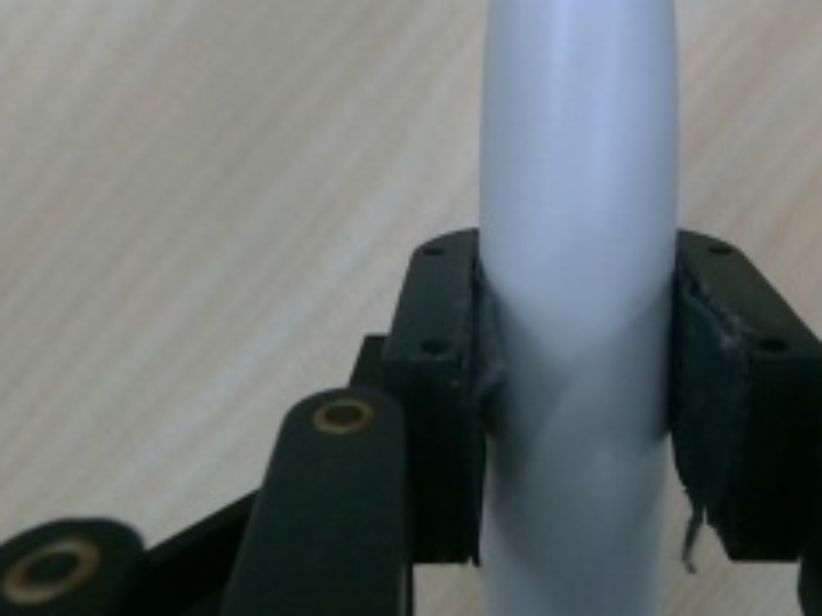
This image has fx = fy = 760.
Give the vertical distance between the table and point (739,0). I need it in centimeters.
It's 0.0 centimeters up.

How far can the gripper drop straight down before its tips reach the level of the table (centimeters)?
The tips are 6.1 centimeters up.

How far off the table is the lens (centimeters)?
It's 17.5 centimeters up.

